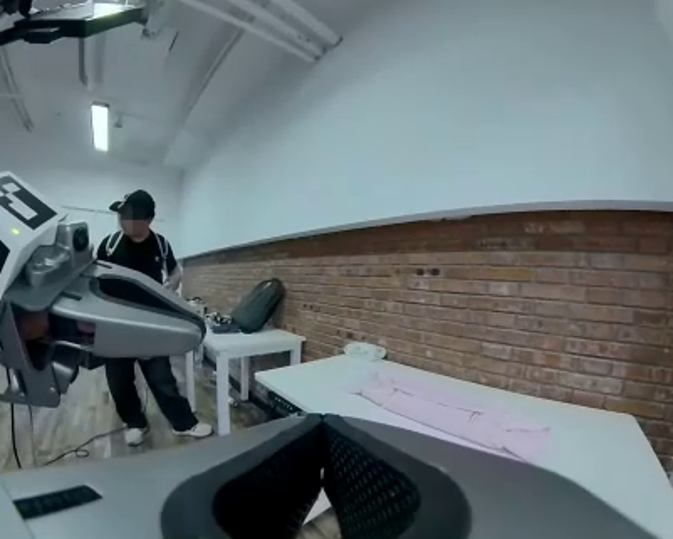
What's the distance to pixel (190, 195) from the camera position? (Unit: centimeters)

364.5 cm.

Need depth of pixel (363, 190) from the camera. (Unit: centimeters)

120.1 cm.

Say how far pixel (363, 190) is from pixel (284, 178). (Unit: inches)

29.3 in.

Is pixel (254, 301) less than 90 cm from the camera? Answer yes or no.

No.

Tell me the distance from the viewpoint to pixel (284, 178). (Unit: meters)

1.704 m.

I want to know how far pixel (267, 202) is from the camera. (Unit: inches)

72.5 in.

